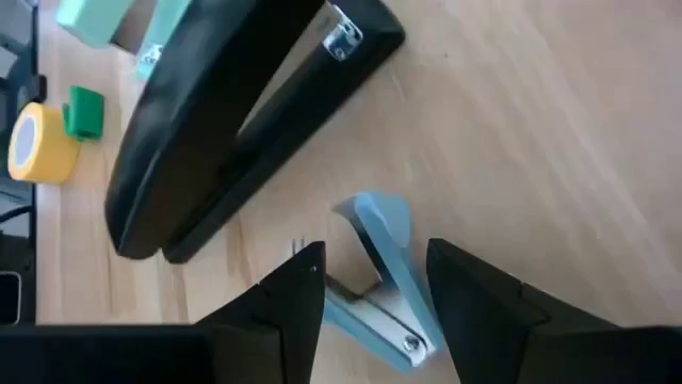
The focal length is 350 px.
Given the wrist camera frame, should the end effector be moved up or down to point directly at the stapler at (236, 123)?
Head up to aim at the stapler at (236, 123).

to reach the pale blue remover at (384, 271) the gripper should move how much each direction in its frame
0.1 inches right, 0.1 inches down and 0.3 inches back in the hand's frame.

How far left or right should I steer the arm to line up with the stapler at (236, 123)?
Estimate: 1.9 inches left.

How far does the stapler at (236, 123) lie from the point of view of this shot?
4.8 inches.

